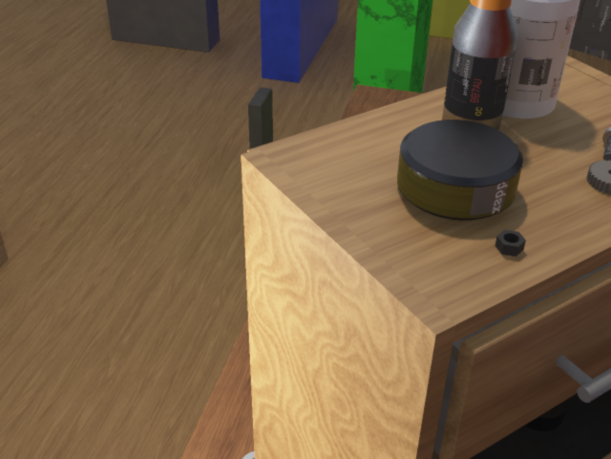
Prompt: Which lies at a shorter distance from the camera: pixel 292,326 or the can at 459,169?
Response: the can at 459,169

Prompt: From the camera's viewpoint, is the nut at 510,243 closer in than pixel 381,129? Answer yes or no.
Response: yes

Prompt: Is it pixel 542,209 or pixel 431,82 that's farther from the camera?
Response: pixel 431,82

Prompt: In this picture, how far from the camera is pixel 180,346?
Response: 226.6 centimetres

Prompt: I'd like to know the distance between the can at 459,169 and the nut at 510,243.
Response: 6.0 centimetres

